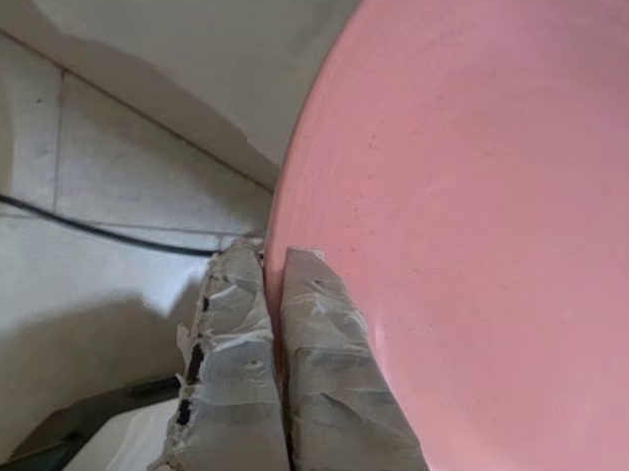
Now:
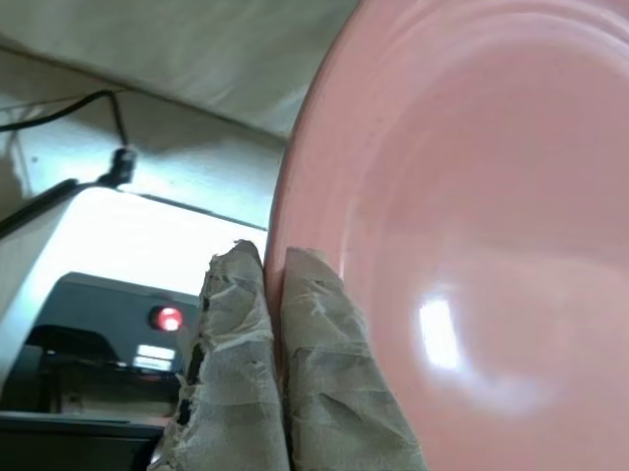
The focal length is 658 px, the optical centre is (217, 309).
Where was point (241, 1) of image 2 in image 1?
hidden
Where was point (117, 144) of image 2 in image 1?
hidden
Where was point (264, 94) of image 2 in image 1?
hidden
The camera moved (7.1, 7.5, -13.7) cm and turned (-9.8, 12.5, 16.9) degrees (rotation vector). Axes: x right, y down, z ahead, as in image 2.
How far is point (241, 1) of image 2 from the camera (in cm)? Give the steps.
Match in image 1: hidden, so can't triangulate
Depth ≈ 50.1 cm
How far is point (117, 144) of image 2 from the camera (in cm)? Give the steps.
Match in image 1: hidden, so can't triangulate
Depth ≈ 89.7 cm
